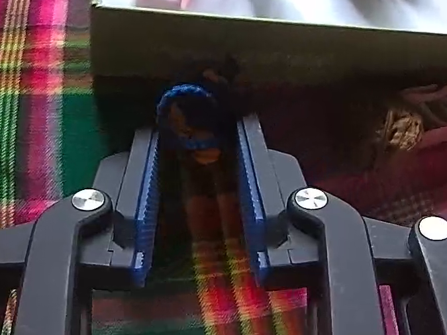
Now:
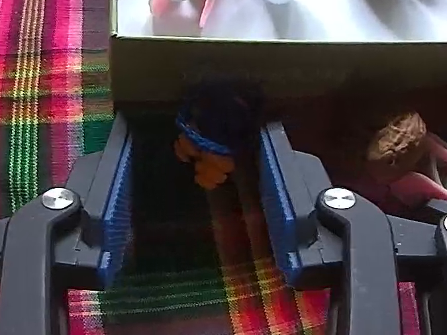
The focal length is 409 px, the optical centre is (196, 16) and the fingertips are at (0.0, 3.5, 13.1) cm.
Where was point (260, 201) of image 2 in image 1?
[235, 189]
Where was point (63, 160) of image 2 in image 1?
[40, 130]
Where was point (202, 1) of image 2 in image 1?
out of view
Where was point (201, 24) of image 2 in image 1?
[182, 7]
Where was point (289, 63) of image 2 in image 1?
[268, 45]
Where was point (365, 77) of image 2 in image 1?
[344, 64]
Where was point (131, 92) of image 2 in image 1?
[110, 67]
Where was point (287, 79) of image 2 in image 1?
[266, 62]
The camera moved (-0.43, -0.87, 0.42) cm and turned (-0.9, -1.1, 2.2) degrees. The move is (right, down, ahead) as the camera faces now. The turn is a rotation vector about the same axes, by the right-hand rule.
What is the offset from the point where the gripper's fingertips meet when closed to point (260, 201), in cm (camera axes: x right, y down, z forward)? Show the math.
Same point in image 1: (235, 189)
Lens distortion: too large to triangulate
Depth ~ 11.9 cm
Right of the camera ~ 2.0 cm
Down from the camera ~ 5.8 cm
From the fingertips = (right, down, depth) - fingertips = (2.0, 5.8, 11.9) - (0.0, 3.5, 13.1) = (2.0, 2.3, -1.2) cm
If I closed now, would that point be between the fingertips? no
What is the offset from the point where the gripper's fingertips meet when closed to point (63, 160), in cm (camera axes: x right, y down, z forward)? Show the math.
Same point in image 1: (40, 130)
Lens distortion: large, but it has little effect on this depth
Without the rotation = (40, 130) rotated by (0.9, 1.1, -2.2) degrees = (54, 128)
Shift in y = 128 - 160 = -32 px
Pixels from centre = 128 - 16 = 112 px
Depth = (focal length * move down - pixels from centre * move ahead) / shift = (409 * (-0.87) - 112 * 0.42) / (-32) = (-355.83 - 47.04) / (-32) = -402.87 / (-32) = 12.6 cm
Right of the camera ~ -4.5 cm
Down from the camera ~ 4.8 cm
From the fingertips = (right, down, depth) - fingertips = (-4.5, 4.8, 12.6) - (0.0, 3.5, 13.1) = (-4.5, 1.3, -0.5) cm
If I closed now, would that point be between the fingertips? maybe
